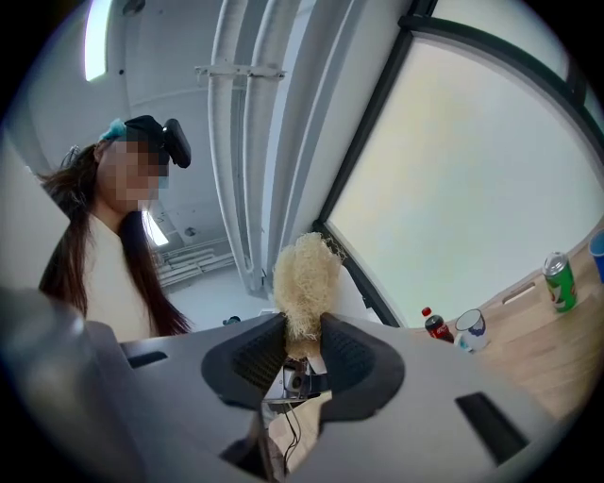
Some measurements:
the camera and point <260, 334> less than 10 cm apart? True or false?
True.
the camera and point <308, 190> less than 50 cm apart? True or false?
False.
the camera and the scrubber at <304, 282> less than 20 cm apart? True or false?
True.
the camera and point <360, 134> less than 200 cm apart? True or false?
True.
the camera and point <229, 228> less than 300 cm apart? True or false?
True.
